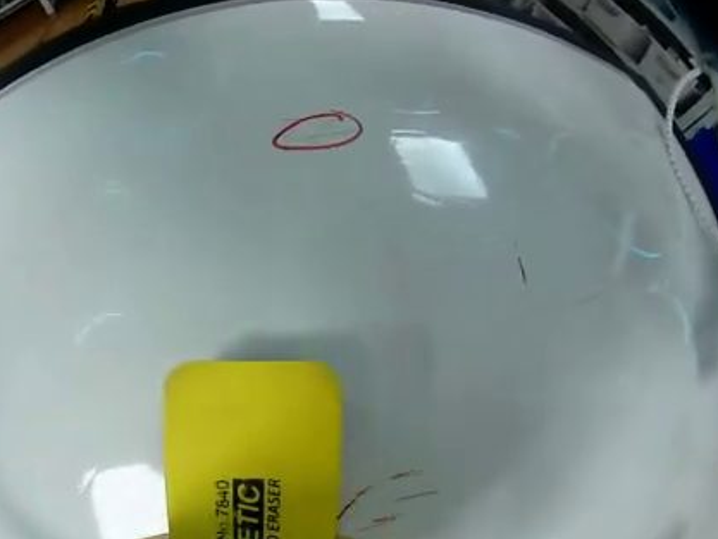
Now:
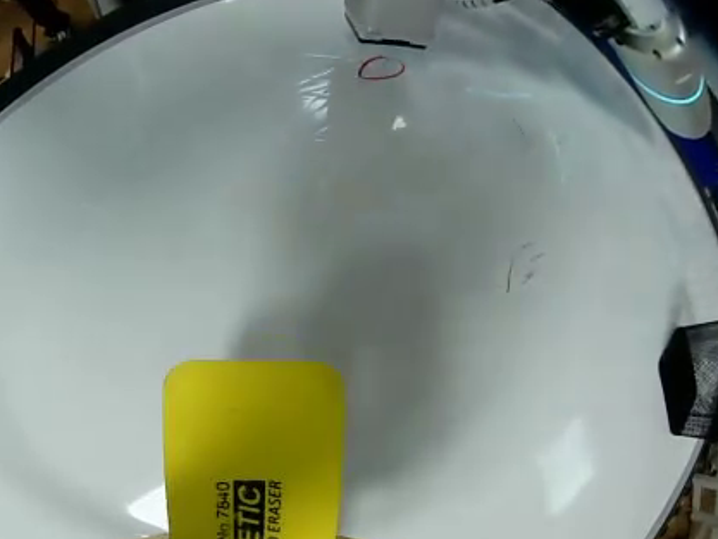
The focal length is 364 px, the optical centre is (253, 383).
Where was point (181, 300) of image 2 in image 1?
out of view
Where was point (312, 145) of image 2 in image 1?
[134, 253]
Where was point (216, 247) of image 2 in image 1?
[1, 362]
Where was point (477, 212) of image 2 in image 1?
hidden
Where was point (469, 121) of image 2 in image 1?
[424, 240]
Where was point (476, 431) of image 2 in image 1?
out of view
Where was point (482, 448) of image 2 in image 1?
out of view
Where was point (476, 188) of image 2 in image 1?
[359, 366]
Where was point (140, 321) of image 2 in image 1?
out of view
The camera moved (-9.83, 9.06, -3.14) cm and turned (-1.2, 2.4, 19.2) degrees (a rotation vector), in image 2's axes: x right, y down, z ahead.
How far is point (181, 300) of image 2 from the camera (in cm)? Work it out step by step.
Same point in image 1: out of view, so can't triangulate
Estimated depth ~ 16.2 cm
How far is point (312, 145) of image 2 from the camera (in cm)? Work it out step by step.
Same point in image 1: (134, 253)
Lens distortion: too large to triangulate
Estimated depth ~ 16.0 cm
